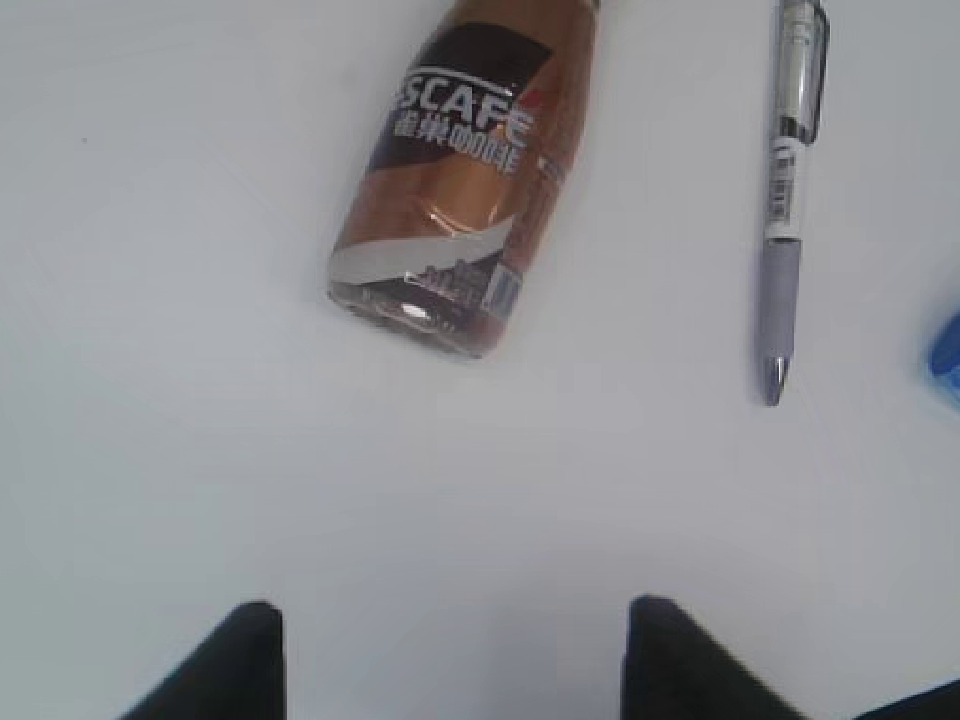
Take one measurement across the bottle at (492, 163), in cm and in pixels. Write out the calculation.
Real size ~ 5.4 cm
Edge pixels: (386, 121), (557, 190)
Size in the image = sqrt((557 - 386)**2 + (190 - 121)**2) = 184 px
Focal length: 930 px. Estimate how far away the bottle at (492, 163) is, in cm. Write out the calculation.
Distance from the camera = focal length * real size / size in the image = 930 * 5.4 / 184 = 27.3 cm
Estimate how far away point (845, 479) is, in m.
0.321
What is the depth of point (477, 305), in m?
0.265
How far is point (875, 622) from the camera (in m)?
0.323
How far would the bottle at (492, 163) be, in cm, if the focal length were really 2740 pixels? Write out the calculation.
Distance from the camera = focal length * real size / size in the image = 2740 * 5.4 / 184 = 80.4 cm
